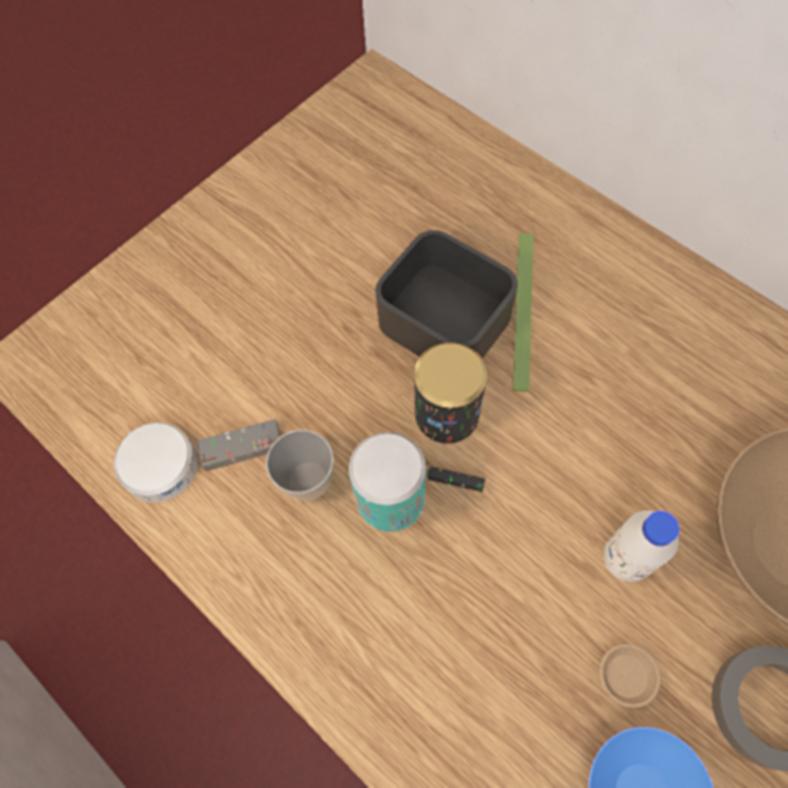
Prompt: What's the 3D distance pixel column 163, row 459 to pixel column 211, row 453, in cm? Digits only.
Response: 5.1

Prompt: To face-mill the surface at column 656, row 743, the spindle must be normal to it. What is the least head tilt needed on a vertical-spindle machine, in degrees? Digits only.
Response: 46

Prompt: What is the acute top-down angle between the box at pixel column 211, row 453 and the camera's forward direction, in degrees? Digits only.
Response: 77

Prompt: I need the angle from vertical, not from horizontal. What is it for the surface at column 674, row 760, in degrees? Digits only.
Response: 46

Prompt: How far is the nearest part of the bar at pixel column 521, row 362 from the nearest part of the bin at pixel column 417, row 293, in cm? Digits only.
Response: 0.5

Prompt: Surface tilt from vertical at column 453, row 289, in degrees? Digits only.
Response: 90

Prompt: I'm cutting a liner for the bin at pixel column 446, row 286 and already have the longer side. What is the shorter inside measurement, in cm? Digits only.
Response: 11.2

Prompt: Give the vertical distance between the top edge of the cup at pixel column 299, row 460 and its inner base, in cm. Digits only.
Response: 6.4

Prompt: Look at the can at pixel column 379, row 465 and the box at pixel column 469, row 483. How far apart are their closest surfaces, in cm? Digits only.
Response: 0.8

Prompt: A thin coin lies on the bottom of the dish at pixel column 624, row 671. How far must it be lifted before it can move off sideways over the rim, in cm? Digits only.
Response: 1.0

